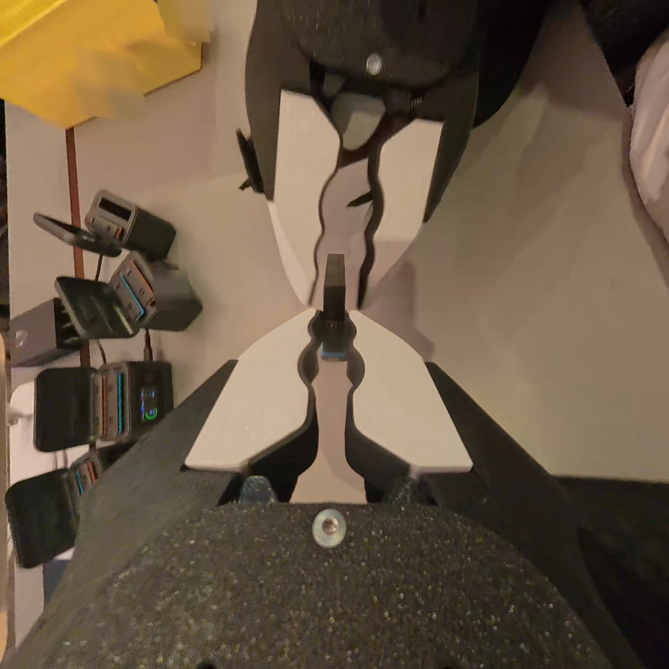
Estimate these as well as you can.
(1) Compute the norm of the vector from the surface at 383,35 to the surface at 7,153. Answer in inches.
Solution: 28.2 in
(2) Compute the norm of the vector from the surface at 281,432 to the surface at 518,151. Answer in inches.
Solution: 10.8 in
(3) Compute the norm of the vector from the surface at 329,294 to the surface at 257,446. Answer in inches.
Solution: 3.1 in
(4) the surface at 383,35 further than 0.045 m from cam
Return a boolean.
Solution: true
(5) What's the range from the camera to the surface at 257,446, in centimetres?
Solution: 6.7 cm
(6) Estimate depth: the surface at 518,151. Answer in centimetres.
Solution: 22.0 cm
